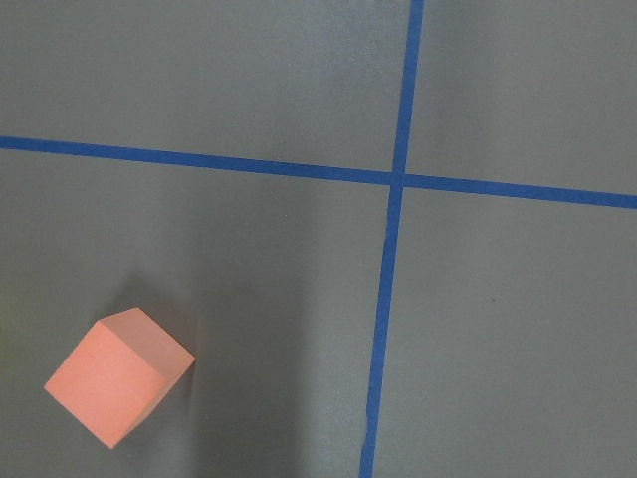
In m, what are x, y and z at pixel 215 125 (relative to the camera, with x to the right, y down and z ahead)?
(-0.081, -0.087, 0.359)

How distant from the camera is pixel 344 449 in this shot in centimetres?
35.3

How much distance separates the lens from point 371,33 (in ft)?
1.152

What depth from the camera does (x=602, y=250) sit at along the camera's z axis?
1.120ft

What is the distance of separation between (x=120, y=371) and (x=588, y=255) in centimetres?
34.3

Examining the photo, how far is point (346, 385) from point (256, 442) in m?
0.084

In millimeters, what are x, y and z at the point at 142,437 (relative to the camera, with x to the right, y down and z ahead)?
(-139, 158, 363)

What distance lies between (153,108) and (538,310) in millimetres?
335

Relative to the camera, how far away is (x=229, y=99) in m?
0.358

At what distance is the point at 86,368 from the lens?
0.303 m

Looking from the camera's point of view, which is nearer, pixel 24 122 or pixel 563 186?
pixel 563 186

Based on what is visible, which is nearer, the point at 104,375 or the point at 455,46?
the point at 104,375

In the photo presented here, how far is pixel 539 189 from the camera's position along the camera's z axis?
34.4 cm

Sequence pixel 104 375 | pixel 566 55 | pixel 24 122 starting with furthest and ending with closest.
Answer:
pixel 24 122 > pixel 566 55 > pixel 104 375

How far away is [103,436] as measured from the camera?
0.302 metres

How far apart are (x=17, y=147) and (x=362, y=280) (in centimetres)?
29.6

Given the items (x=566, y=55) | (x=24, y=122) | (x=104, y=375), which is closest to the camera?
(x=104, y=375)

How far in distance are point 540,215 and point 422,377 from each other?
0.151 metres

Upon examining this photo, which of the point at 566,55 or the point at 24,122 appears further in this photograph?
the point at 24,122

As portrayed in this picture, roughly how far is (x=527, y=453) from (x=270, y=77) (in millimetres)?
347

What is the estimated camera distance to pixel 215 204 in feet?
1.178

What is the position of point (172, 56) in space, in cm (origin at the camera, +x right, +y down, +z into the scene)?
(-11.5, -14.2, 36.1)

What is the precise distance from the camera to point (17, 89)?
0.369m
